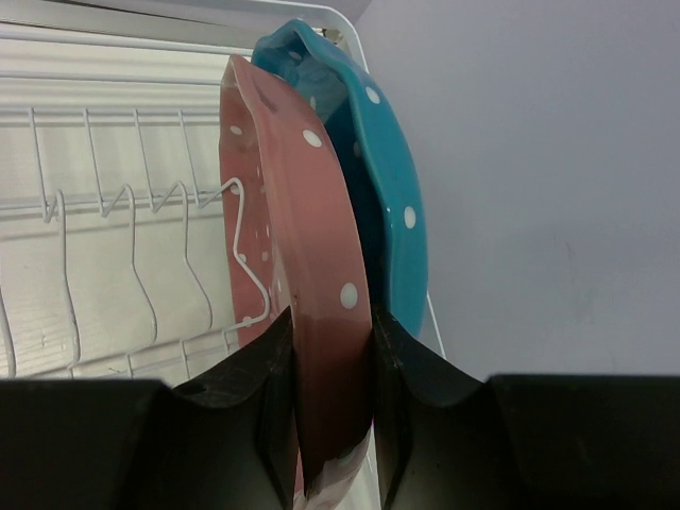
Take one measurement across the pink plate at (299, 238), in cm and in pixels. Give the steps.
Actual size ≈ 12.3 cm
Edges: (276, 76), (320, 473)
Size in pixels = √((320 − 276)² + (473 − 76)²) = 399 px
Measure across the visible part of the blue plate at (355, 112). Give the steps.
Actual size ≈ 12.4 cm
Edges: (289, 21), (426, 293)
Size in pixels = √((426 − 289)² + (293 − 21)²) = 305 px
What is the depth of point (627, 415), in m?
0.032
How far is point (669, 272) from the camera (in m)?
0.212
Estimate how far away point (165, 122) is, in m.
0.312
